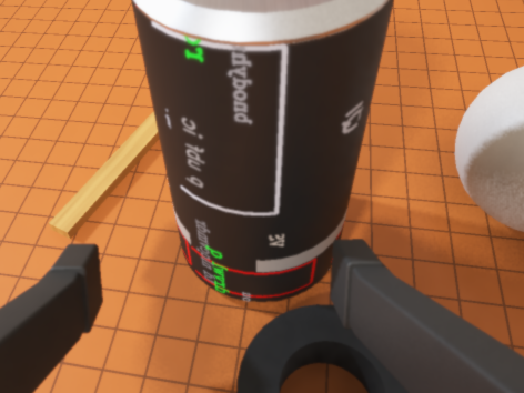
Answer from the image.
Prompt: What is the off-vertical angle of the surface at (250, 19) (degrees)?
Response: About 46°

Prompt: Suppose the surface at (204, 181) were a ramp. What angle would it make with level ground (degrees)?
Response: About 90°

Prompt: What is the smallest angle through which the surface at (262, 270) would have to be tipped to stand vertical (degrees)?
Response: About 0°

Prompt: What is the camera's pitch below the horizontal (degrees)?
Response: About 51°

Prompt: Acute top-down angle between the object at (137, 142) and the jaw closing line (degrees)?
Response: About 59°

